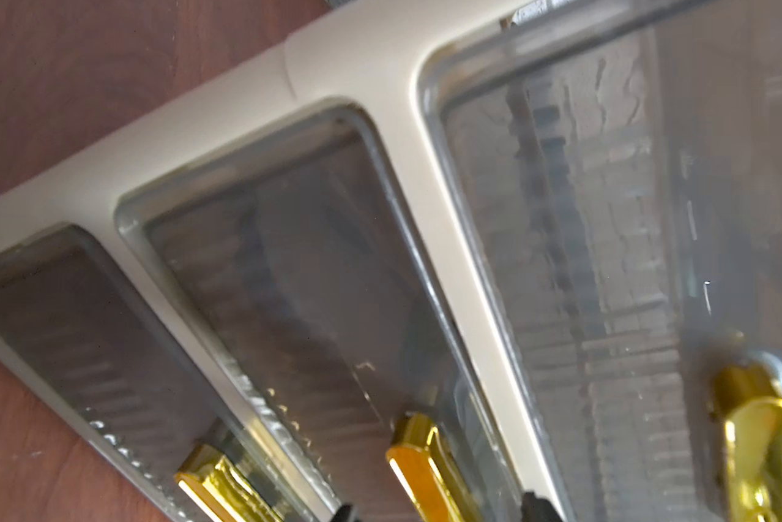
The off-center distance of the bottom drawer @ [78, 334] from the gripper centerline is 10 centimeters to the left.
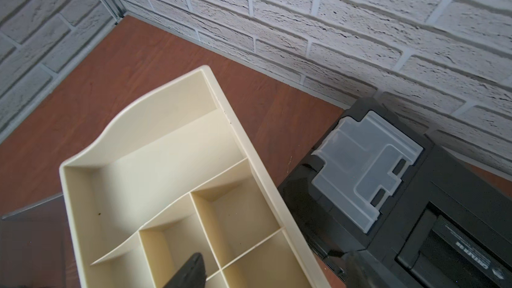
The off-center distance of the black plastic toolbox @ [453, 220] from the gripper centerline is 19 centimeters to the right.
